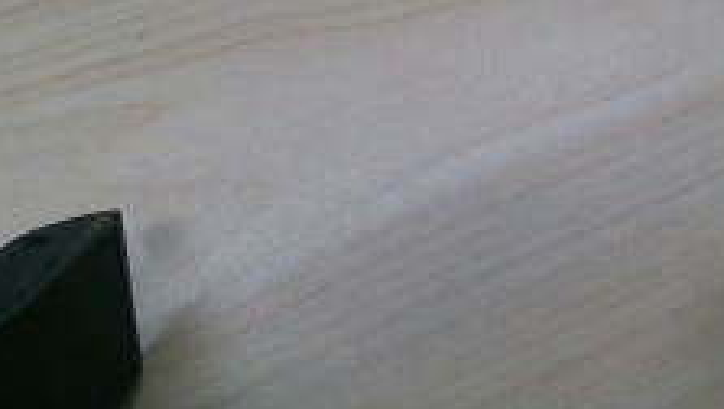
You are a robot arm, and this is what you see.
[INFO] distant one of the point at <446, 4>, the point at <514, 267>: point at <446, 4>
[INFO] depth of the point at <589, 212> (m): 0.110
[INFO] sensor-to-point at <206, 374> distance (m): 0.105
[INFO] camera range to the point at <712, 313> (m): 0.102
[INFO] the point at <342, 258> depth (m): 0.111
